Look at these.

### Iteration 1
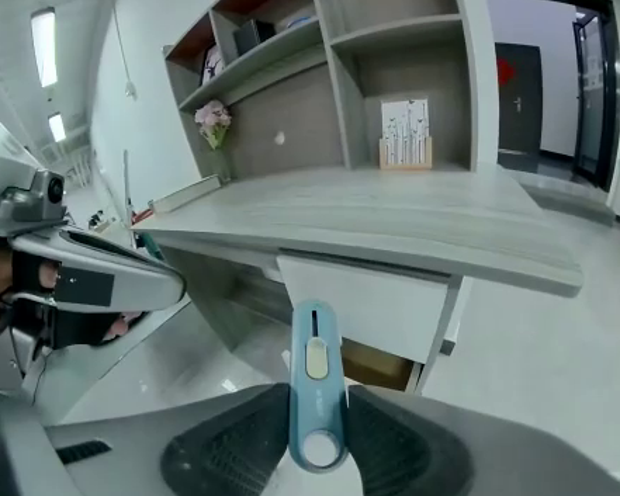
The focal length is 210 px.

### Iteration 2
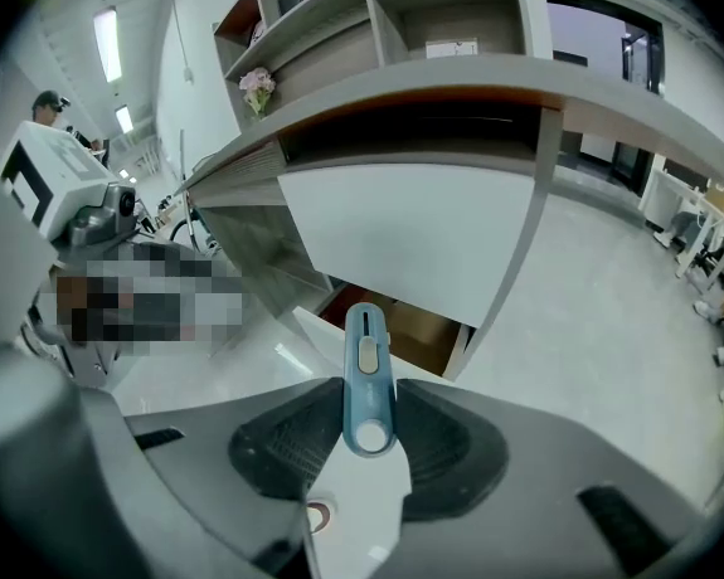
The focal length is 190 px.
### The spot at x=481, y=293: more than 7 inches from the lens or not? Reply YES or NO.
NO

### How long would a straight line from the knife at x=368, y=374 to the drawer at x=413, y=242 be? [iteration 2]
3.7 inches

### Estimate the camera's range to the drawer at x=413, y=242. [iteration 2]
5.0 inches

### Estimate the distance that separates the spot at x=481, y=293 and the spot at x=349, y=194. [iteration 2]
4.7 inches

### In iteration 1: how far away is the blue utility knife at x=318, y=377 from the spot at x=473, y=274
4.6 inches

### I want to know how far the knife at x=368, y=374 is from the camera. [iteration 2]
4.5 inches

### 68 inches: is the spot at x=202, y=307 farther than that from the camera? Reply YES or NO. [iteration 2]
NO

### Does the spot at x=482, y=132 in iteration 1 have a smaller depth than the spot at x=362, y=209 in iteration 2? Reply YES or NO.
NO

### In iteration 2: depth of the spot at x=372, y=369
4.6 inches

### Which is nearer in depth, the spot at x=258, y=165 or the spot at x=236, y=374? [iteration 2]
the spot at x=258, y=165

